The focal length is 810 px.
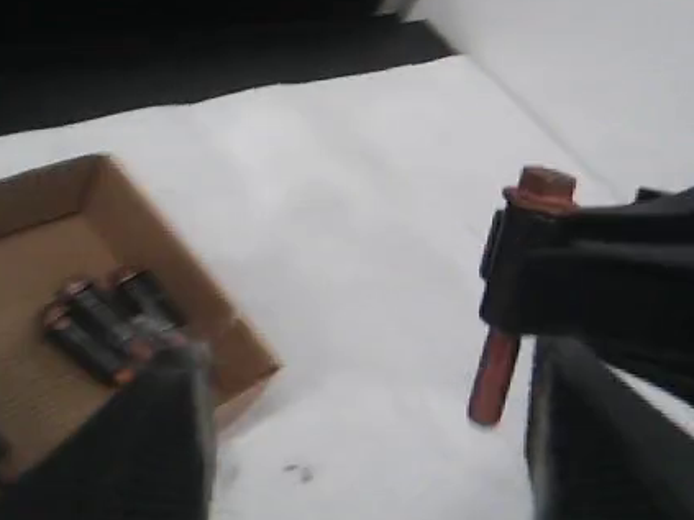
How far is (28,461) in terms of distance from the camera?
0.371 metres

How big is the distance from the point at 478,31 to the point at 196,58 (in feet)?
1.065

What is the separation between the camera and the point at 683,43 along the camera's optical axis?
2.190 feet

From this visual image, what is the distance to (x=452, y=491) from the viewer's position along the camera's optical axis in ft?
1.545

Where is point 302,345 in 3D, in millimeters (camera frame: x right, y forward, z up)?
(-26, 482, -49)

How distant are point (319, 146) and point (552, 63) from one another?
0.929 feet

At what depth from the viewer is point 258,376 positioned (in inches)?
16.14

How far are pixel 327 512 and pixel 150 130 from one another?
0.263 m

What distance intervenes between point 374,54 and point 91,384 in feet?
1.443

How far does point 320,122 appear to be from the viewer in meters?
0.623

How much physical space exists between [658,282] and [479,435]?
0.324 m

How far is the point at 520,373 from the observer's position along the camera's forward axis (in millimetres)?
558

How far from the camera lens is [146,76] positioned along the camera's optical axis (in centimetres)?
56.4

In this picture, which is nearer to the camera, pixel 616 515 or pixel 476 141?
pixel 616 515

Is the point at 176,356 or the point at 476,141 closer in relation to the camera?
the point at 176,356

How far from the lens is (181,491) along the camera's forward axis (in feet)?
0.343

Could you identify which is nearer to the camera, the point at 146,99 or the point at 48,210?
the point at 48,210

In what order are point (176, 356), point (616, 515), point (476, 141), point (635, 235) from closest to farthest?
point (616, 515), point (176, 356), point (635, 235), point (476, 141)

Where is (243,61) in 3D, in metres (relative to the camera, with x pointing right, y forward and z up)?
(-0.082, 0.632, 0.157)

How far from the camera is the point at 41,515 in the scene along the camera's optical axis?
0.077m

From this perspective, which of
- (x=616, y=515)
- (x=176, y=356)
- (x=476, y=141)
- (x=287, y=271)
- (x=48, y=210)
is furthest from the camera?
(x=476, y=141)

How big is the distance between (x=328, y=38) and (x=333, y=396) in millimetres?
369

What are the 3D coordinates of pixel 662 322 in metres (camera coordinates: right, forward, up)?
(0.077, 0.201, -0.015)
